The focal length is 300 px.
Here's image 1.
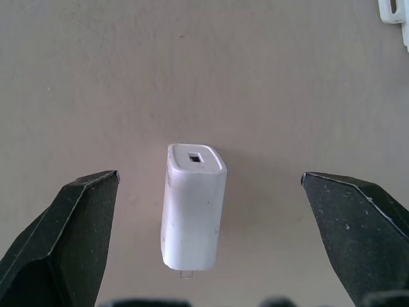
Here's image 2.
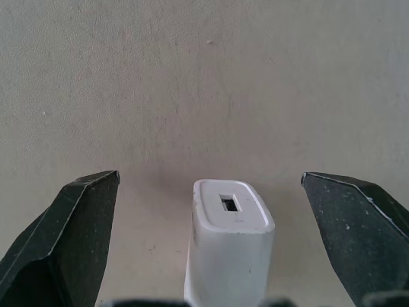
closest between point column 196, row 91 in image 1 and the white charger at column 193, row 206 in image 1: white charger at column 193, row 206 in image 1
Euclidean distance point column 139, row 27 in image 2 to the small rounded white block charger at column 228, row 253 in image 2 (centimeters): 8.1
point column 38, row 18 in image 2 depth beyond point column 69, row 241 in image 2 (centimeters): 3.7
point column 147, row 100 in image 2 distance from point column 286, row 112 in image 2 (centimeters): 5.4
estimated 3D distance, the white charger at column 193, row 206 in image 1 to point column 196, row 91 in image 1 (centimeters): 5.5
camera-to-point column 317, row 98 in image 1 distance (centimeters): 16.2
